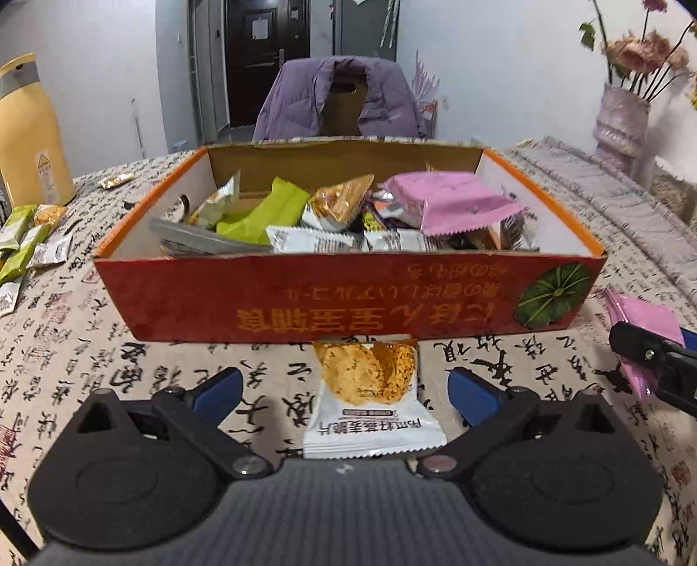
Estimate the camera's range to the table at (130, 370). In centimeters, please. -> About 17.2 centimeters
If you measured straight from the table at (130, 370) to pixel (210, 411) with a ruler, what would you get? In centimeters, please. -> About 11.3 centimeters
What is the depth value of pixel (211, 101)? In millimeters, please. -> About 3208 millimeters
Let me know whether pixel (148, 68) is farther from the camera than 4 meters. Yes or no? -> No
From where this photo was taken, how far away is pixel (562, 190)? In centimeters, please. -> About 44.8 centimeters
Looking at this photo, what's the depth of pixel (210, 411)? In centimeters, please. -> About 10.3 centimeters
